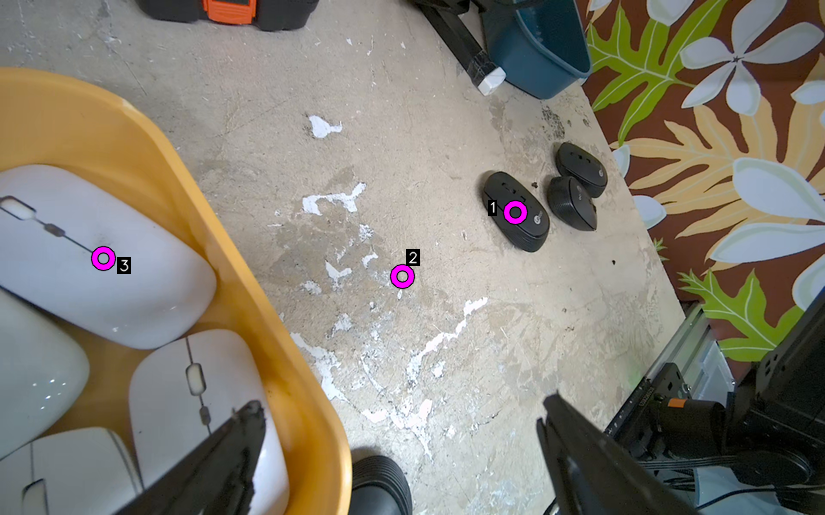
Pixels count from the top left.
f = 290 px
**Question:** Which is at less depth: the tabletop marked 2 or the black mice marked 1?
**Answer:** tabletop

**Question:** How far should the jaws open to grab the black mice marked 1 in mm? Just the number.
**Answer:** 54

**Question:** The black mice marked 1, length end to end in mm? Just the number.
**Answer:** 92

